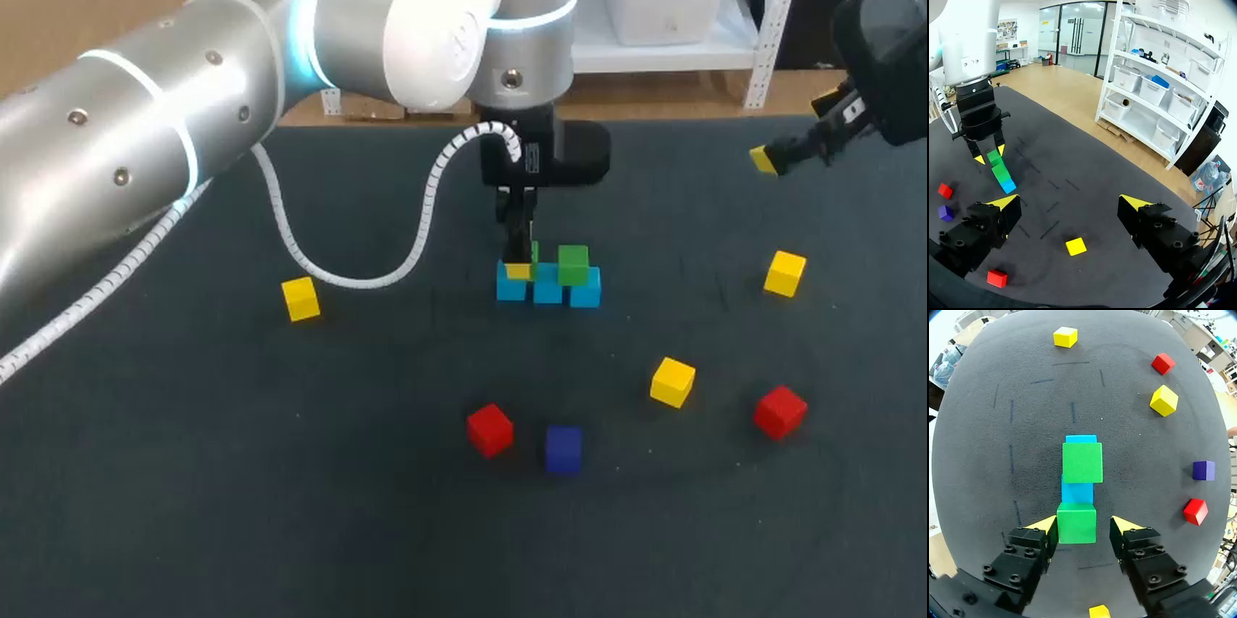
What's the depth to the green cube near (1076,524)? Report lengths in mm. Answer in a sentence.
The estimated depth of the green cube near (1076,524) from the camera is 96 millimeters.
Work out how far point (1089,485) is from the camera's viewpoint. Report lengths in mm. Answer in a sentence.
In camera coordinates, point (1089,485) has a depth of 128 millimeters.
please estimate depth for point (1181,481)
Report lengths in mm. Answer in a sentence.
The estimated depth of point (1181,481) from the camera is 166 millimeters.
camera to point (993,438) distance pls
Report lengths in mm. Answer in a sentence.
Point (993,438) is at a depth of 154 millimeters.
